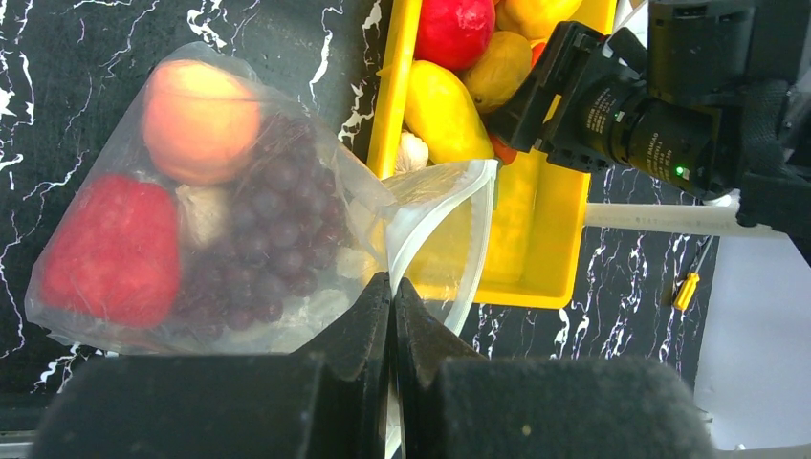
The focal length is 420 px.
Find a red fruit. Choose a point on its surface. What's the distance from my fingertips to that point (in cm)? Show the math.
Where the fingertips would meet: pixel (391, 282), depth ≈ 14.9 cm
Red fruit: pixel (111, 268), depth ≈ 25.3 cm
Ahead = object depth - fingertip depth = 25.3 - 14.9 = 10.4 cm
Right of the fingertips ≈ -17.5 cm
Down from the fingertips ≈ 0.4 cm
Total distance = √(ahead² + right² + down²) = √(10.4² + (-17.5)² + 0.4²) = 20.4 cm
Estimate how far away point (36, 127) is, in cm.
26.2
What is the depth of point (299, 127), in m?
0.309
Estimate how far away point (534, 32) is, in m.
0.408
